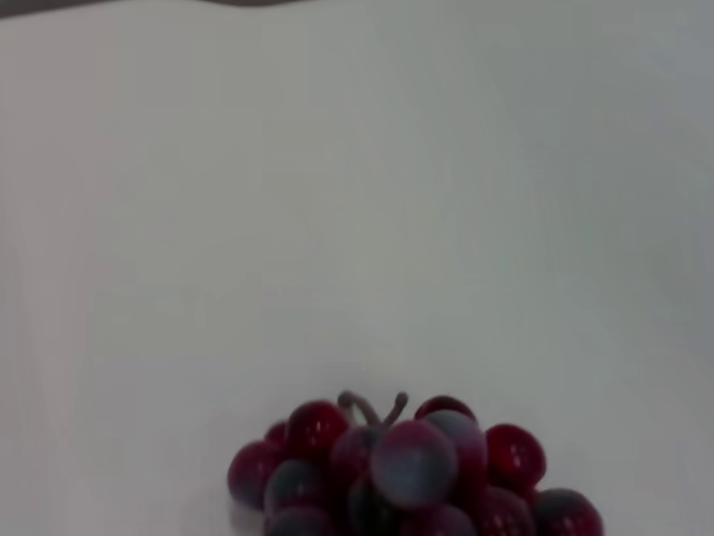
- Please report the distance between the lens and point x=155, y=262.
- ~11.0 inches
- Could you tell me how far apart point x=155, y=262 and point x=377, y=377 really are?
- ~3.6 inches
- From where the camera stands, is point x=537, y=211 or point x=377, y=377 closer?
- point x=377, y=377
